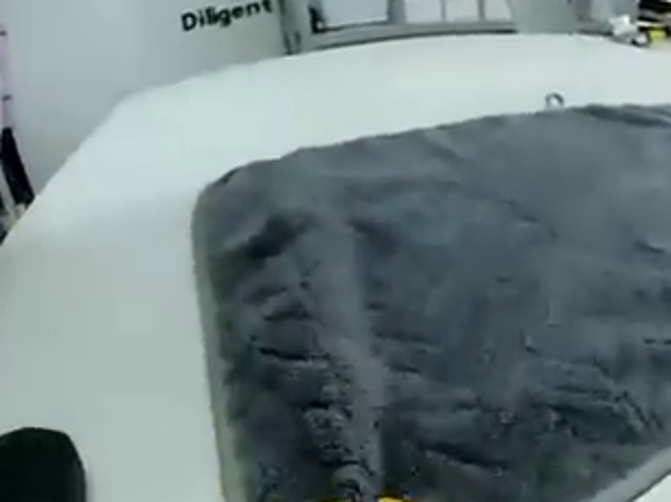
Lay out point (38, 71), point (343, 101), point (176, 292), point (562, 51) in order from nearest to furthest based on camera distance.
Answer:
point (176, 292)
point (343, 101)
point (562, 51)
point (38, 71)

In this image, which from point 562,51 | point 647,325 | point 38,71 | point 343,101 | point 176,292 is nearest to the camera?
point 647,325

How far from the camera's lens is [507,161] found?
30.7cm

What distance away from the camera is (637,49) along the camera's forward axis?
3.309 feet

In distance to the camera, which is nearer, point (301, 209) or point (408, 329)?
point (408, 329)

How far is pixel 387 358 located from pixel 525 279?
0.073 meters

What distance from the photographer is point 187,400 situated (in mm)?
166

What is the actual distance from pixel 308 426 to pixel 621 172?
0.271 m

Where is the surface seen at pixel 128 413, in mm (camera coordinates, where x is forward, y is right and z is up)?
(163, -83, -62)

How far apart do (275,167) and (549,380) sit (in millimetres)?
262

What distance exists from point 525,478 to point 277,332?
0.109 metres

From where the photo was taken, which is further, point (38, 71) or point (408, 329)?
point (38, 71)

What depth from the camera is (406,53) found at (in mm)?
896

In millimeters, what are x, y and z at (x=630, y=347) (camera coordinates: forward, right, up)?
(144, 108, -33)

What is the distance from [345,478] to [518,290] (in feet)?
0.349

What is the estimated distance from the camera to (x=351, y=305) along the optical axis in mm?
189

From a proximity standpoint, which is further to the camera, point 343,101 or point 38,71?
point 38,71

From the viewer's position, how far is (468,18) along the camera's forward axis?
2528mm

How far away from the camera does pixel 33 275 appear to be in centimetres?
28.9

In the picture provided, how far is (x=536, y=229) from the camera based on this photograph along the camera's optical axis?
22.3 cm

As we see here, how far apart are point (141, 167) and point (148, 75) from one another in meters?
2.423

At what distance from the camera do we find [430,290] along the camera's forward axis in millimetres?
191

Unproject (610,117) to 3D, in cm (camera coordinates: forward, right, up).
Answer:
(39.1, 26.9, 14.1)
